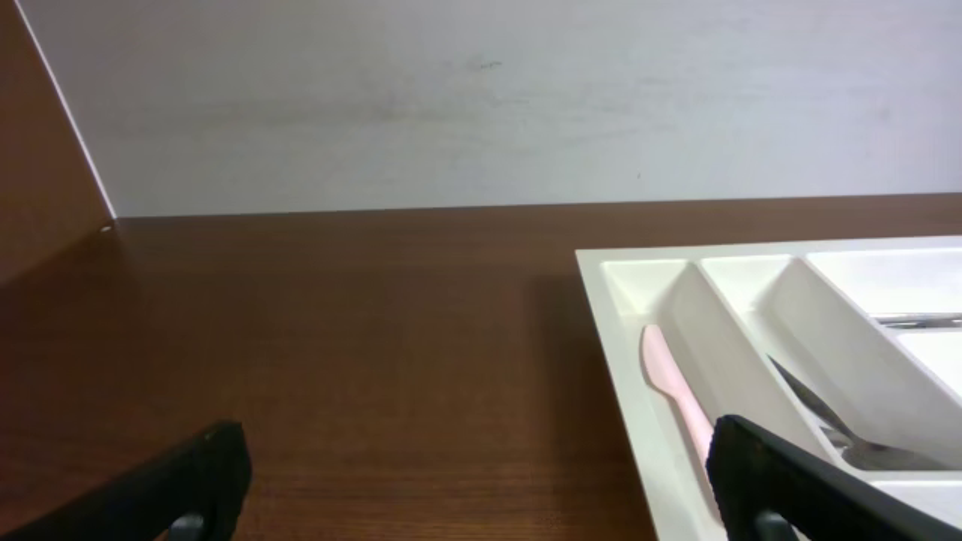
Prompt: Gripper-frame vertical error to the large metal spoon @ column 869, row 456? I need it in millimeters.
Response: 143 mm down.

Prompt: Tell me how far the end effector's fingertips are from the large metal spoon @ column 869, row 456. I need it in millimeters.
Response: 293 mm.

